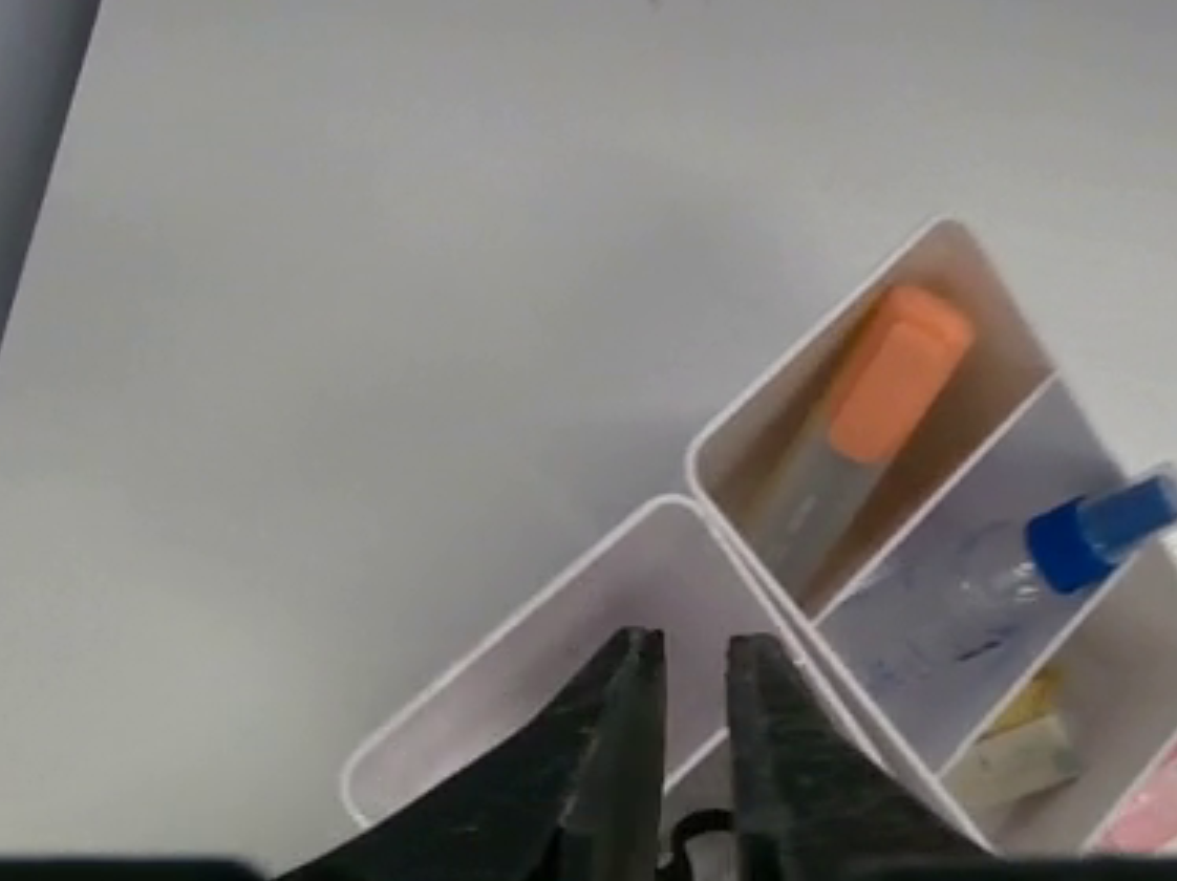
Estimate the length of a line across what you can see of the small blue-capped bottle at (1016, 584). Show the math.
True span ~ 2.7 cm
Edge pixels: (989, 527), (1032, 618)
Apparent span = sqrt((1032 - 989)**2 + (618 - 527)**2) = 101 px
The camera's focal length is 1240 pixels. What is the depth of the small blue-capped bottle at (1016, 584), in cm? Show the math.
Depth = focal length * true span / apparent span = 1240 * 2.7 / 101 = 33.1 cm
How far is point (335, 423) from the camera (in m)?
0.39
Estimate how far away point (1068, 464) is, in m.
0.33
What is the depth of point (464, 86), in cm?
42.3
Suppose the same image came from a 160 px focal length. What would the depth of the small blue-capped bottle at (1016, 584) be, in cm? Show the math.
Depth = focal length * true span / apparent span = 160 * 2.7 / 101 = 4.3 cm
